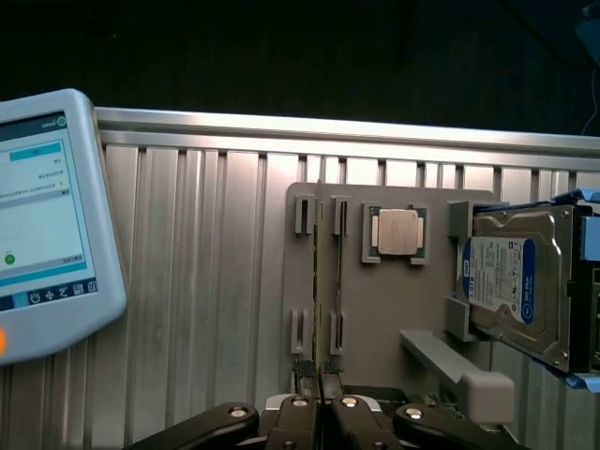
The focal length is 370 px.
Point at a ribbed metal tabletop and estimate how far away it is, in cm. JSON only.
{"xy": [206, 282], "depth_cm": 36.2}
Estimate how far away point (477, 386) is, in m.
0.23
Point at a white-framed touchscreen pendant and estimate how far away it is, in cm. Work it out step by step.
Position in the image: (46, 217)
Edges: (63, 90), (63, 348)
Size in pixels = 348 - 90 = 258 px
Actual size ~ 22.6 cm
Distance from the camera = focal length * actual size / size in pixels = 370 * 22.6 / 258 = 32.4 cm
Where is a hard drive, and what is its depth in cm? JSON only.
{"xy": [514, 282], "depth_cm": 27.3}
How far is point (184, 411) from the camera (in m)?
0.36
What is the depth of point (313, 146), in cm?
37.1
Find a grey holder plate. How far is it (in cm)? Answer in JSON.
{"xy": [384, 309], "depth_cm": 36.5}
